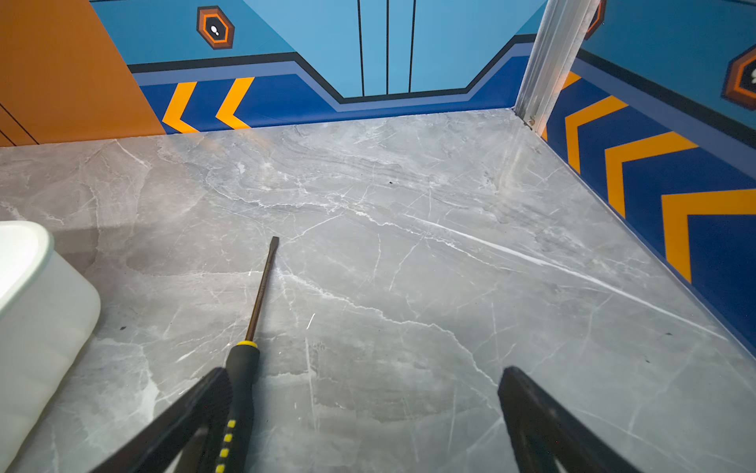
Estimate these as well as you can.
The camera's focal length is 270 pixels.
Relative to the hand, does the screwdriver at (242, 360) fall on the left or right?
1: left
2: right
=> 1
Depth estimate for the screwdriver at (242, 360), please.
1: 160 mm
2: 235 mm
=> 1
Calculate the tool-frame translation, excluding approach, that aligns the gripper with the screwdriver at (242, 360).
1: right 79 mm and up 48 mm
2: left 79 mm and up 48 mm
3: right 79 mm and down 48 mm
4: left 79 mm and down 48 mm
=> 4
